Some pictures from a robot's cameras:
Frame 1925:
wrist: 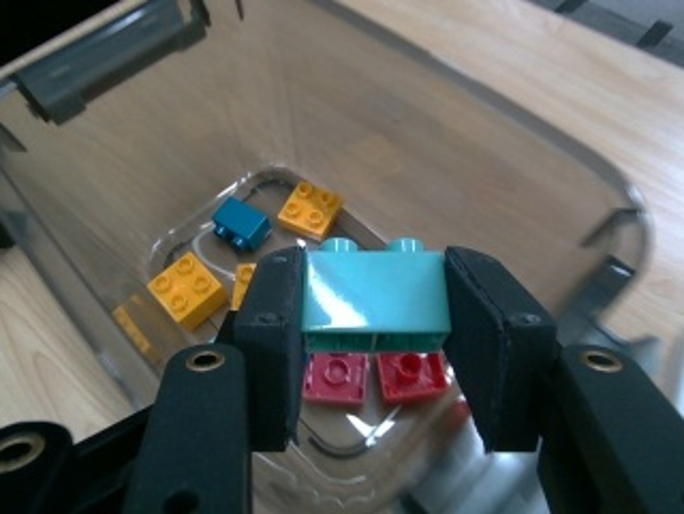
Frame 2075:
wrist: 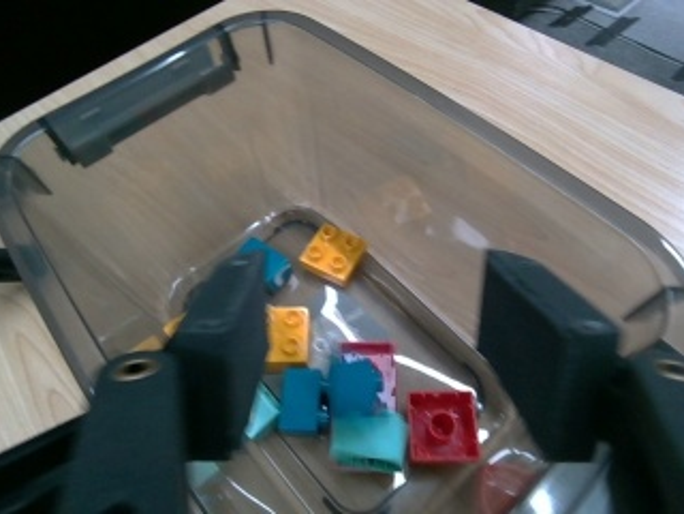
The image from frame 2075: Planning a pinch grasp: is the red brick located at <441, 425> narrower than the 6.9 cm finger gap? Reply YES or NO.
YES

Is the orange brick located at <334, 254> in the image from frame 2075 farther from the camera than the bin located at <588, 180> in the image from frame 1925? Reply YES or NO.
YES

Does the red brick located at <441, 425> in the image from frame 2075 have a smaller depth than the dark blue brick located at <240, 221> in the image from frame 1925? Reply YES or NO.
YES

